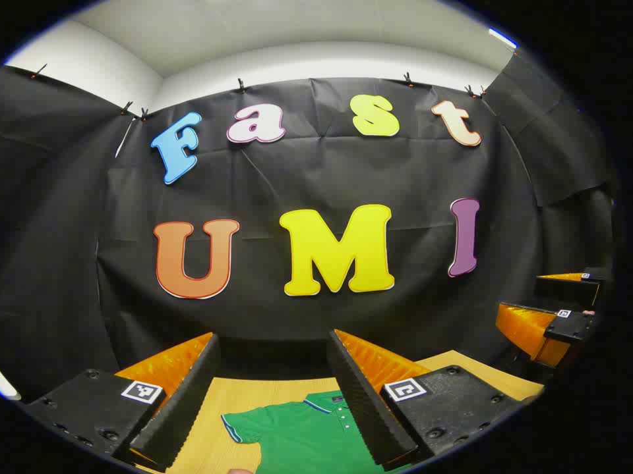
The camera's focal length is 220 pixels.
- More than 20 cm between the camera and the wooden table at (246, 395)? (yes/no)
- Yes.
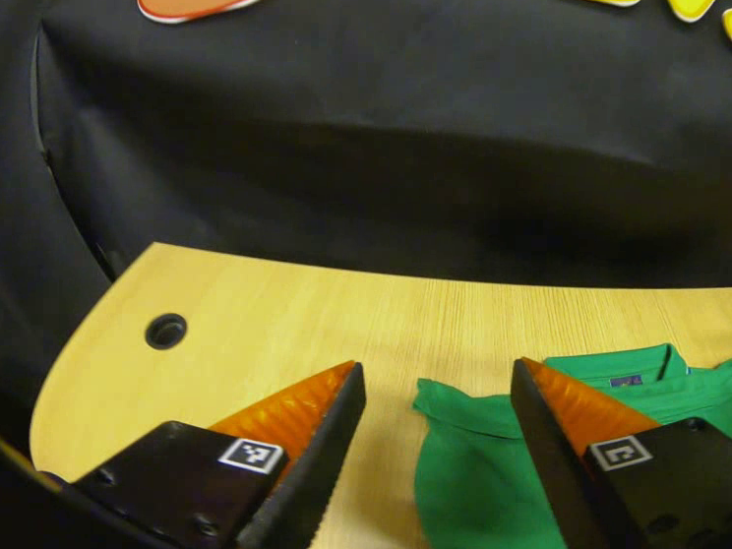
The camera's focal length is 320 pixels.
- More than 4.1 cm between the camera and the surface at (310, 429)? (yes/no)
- Yes.
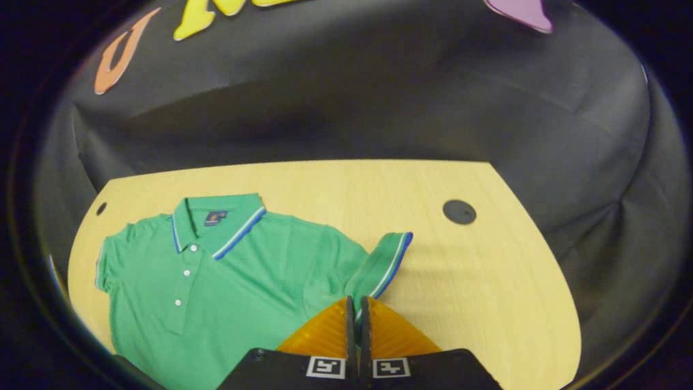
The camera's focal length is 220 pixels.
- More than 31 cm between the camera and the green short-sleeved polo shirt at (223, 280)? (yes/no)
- No.
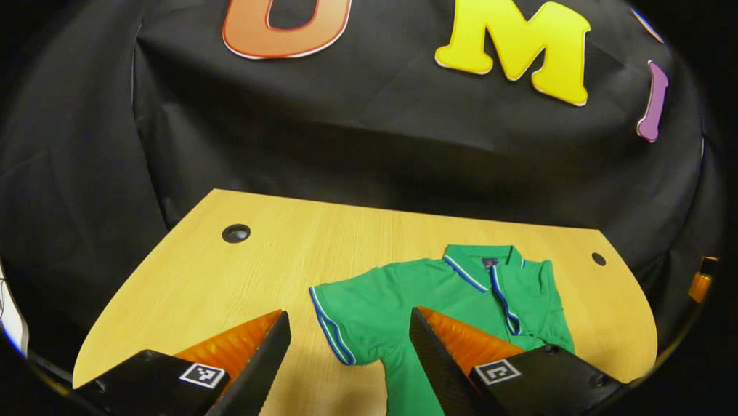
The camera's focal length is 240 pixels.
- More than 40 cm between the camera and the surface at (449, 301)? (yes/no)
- No.
